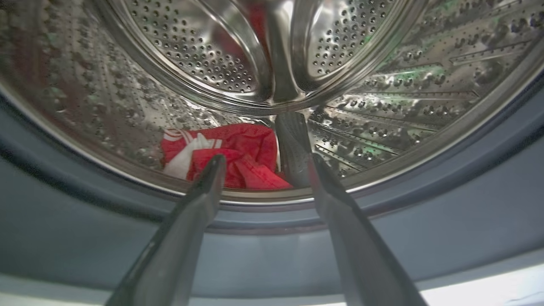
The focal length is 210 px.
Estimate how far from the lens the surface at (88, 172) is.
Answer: I'd say 13.0 centimetres.
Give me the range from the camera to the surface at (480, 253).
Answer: Around 13.0 centimetres.
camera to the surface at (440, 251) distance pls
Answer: The camera is 14.4 centimetres from the surface at (440, 251).
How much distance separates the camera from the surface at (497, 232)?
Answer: Maybe 12.8 centimetres.
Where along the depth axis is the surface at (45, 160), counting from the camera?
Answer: Its depth is about 11.6 centimetres.
